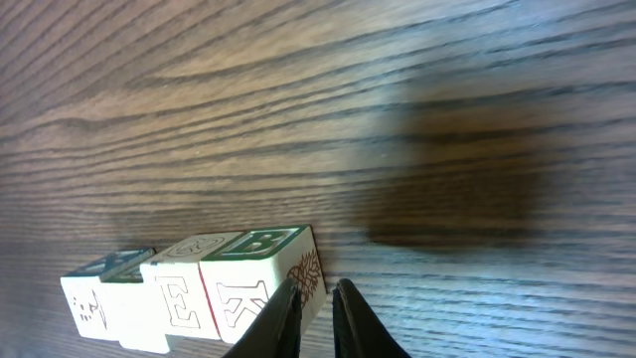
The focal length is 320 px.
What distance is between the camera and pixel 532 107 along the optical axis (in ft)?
0.279

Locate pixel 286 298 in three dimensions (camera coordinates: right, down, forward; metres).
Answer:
(-0.007, 0.029, 0.078)

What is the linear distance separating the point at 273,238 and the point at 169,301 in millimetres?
45

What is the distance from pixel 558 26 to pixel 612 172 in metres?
0.039

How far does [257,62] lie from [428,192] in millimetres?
74

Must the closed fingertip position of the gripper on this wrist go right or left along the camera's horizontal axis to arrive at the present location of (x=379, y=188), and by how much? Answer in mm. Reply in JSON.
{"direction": "right", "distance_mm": 21}

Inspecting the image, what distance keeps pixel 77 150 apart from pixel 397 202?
0.167 m

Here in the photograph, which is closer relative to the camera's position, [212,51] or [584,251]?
[584,251]

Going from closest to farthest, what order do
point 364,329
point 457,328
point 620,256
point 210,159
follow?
point 364,329
point 620,256
point 457,328
point 210,159

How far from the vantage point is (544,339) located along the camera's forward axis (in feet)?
0.317

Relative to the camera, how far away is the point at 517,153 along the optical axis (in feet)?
0.291

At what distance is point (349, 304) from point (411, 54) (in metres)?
0.071

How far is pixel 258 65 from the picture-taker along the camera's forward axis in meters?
0.115

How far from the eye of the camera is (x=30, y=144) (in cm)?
18.5

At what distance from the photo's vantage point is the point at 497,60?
0.282ft

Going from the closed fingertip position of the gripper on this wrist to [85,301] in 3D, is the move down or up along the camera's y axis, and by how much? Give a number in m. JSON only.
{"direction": "down", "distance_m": 0.019}

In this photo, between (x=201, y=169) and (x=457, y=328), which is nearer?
(x=457, y=328)

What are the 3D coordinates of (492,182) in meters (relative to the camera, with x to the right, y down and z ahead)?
(0.051, 0.001, 0.093)

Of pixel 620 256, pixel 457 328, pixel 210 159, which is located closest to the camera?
pixel 620 256

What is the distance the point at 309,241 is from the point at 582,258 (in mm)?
82

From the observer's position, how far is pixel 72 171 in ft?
0.572

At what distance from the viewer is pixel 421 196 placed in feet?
0.335

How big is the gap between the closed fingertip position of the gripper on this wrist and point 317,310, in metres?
0.027

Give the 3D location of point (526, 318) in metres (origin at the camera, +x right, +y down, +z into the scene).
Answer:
(0.064, 0.043, 0.097)

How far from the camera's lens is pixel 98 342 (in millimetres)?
204

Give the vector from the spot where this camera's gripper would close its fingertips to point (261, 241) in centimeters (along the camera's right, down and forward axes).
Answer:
(-1.9, -1.2, 2.0)

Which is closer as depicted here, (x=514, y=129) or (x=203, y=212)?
(x=514, y=129)
